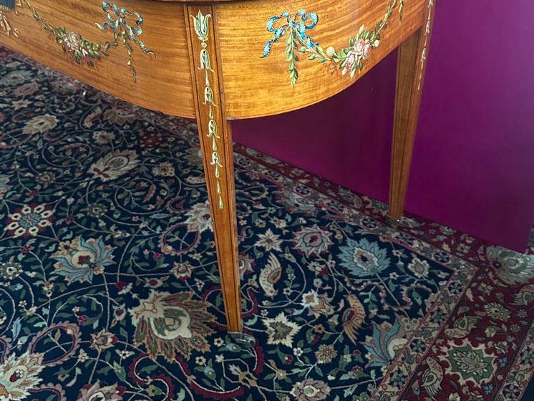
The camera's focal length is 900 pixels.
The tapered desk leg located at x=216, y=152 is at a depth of 1.89 m.
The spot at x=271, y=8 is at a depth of 1.70 m.
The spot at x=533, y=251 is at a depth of 2.47 m.
